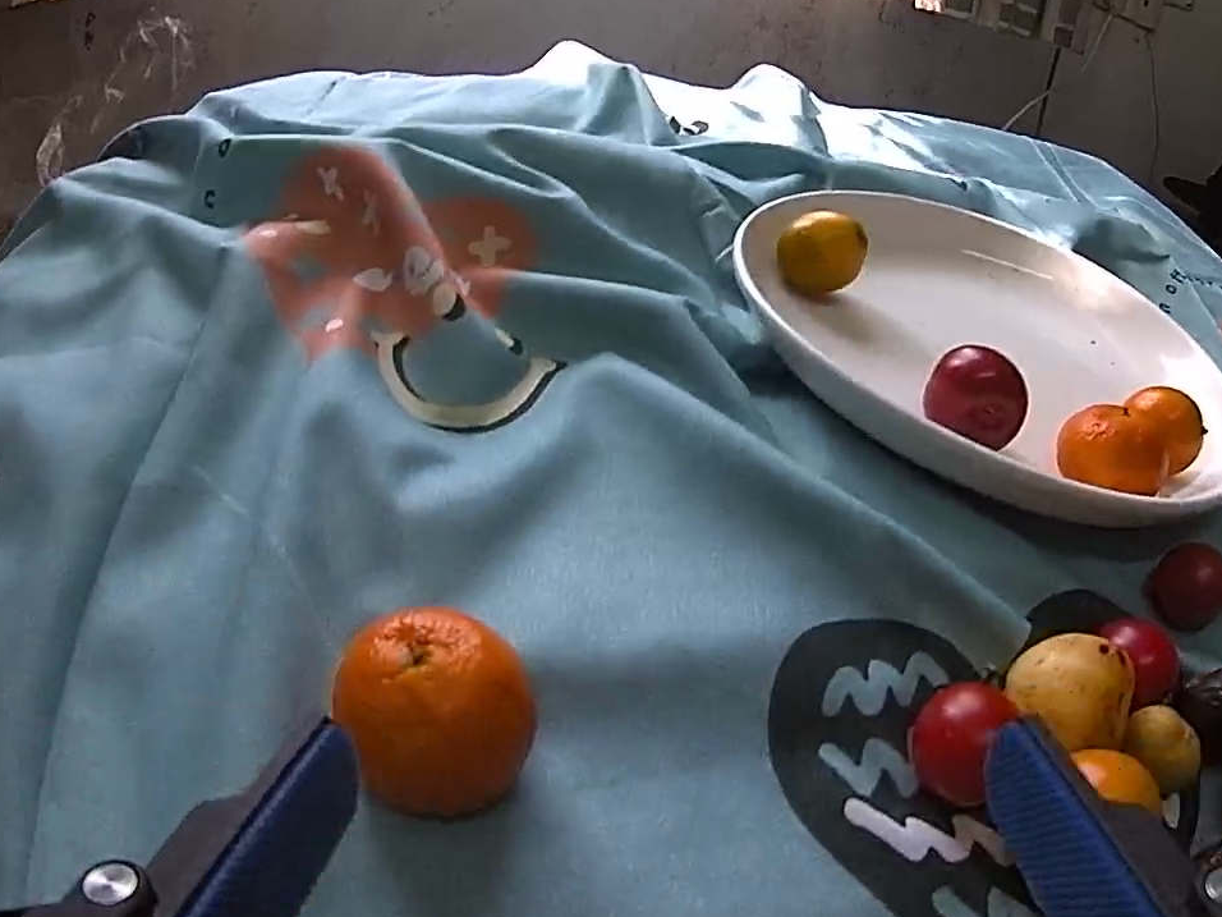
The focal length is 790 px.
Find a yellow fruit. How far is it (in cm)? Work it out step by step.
Pixel: (821, 253)
Endpoints: (777, 252), (866, 252)
Size in pixels = 866 − 777 = 89 px
Real size ≈ 4.1 cm
Depth = focal length × real size ÷ size in pixels = 790 × 4.1 ÷ 89 = 36.4 cm
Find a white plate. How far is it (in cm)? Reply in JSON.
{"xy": [949, 276], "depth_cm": 39.9}
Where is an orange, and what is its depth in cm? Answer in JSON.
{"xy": [430, 698], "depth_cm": 15.0}
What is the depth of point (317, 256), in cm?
28.5
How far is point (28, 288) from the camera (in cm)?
24.3
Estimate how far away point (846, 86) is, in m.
1.053
